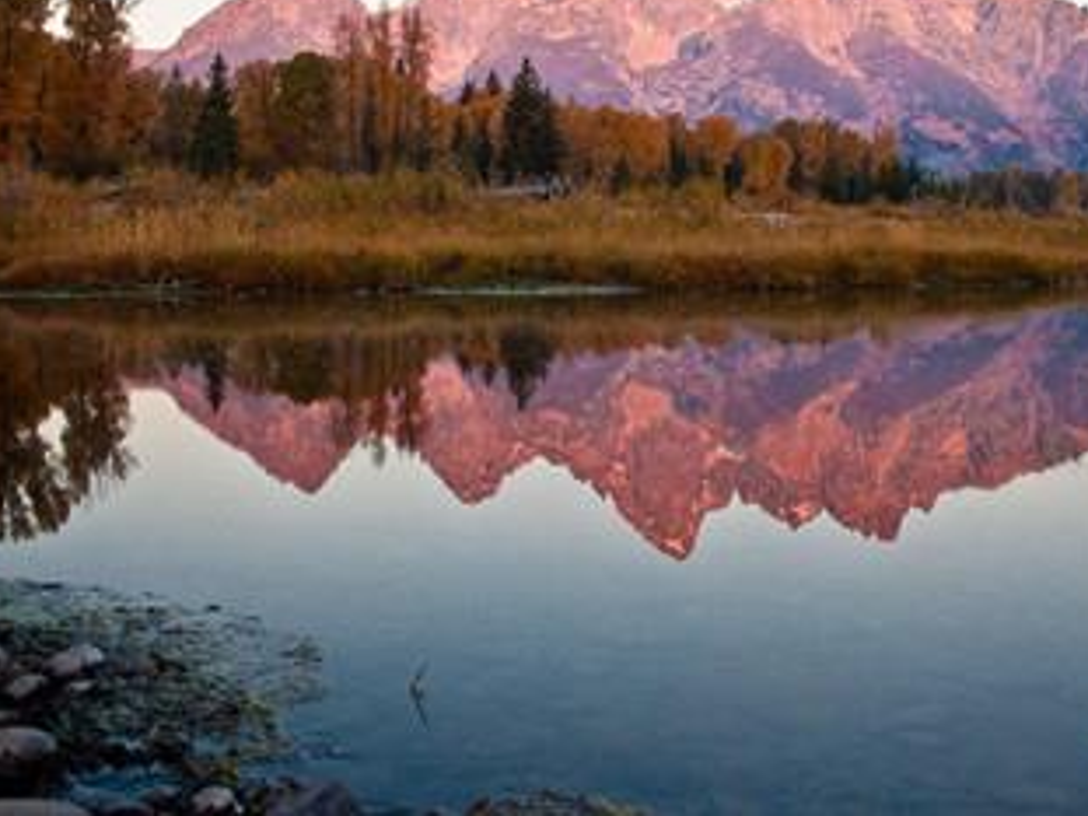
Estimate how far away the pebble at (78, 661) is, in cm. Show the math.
Edges: (48, 673), (102, 651)
Actual size ~ 27.3 cm
Size in pixels = sqrt((102 - 48)**2 + (673 - 651)**2) = 58 px
Focal length ~ 1360 px
Depth = focal length * actual size / size in pixels = 1360 * 27.3 / 58 = 640.1 cm
